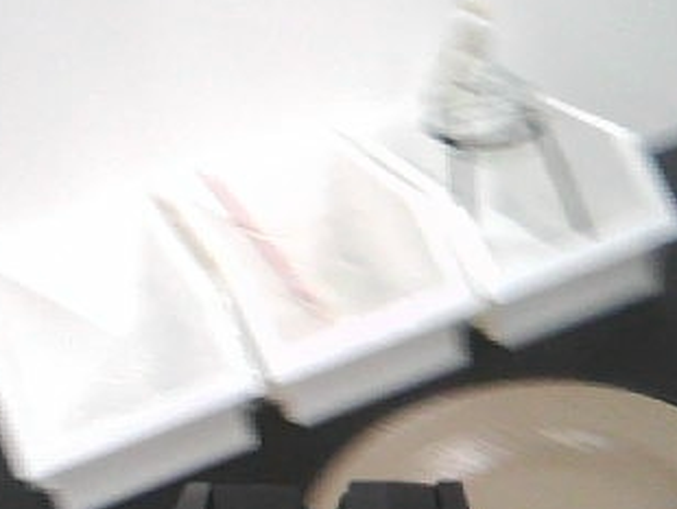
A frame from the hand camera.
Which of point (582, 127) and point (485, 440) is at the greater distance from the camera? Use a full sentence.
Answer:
Of point (582, 127) and point (485, 440), the one sitting further away is point (582, 127).
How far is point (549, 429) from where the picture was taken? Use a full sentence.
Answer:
From the viewpoint of this photo, point (549, 429) is 579mm away.
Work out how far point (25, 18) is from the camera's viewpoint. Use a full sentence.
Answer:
The camera is separated from point (25, 18) by 782mm.
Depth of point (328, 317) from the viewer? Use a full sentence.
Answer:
Along the camera's viewing axis, point (328, 317) is 838mm out.
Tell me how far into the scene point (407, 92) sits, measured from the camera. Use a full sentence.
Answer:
In this image, the depth of point (407, 92) is roughly 914mm.
